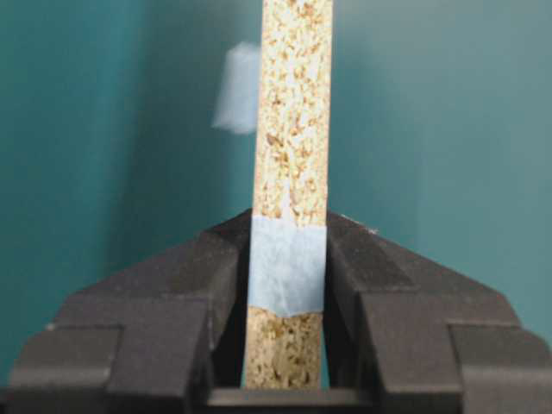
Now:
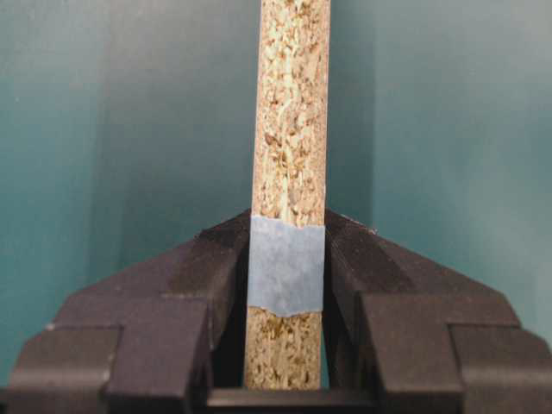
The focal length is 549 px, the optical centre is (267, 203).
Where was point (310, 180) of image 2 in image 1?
moved
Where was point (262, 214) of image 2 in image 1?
moved
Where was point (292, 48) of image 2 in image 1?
moved
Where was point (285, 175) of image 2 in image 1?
moved
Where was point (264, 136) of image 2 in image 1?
moved
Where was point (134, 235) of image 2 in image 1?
out of view
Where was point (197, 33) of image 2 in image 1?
out of view
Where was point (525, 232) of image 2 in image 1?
out of view
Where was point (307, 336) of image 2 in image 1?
moved
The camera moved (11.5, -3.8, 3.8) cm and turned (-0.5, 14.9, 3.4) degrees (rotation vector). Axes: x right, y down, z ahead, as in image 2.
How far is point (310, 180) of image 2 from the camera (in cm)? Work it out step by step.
Same point in image 1: it moved, so can't triangulate
Estimated depth ≈ 12.1 cm
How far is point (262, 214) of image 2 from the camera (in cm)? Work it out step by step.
Same point in image 1: it moved, so can't triangulate
Estimated depth ≈ 12.0 cm
